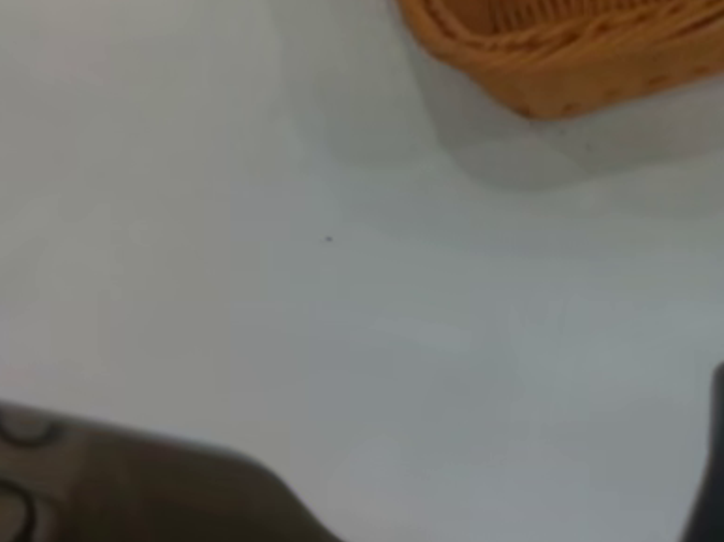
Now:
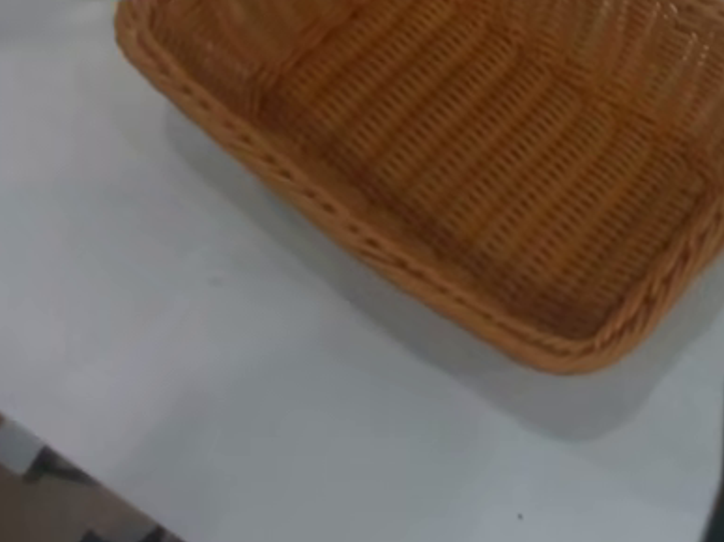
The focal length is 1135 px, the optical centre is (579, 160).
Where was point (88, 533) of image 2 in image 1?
out of view
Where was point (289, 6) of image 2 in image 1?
out of view
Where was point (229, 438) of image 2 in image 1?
out of view
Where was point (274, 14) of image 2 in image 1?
out of view
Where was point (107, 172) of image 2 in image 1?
out of view
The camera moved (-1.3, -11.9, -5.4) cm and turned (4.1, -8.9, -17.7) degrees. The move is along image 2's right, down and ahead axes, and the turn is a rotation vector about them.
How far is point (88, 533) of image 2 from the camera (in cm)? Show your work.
Match in image 1: out of view, so can't triangulate
Estimated depth: about 131.7 cm
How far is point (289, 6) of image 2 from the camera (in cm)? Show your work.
Match in image 1: out of view, so can't triangulate
Estimated depth: about 60.9 cm
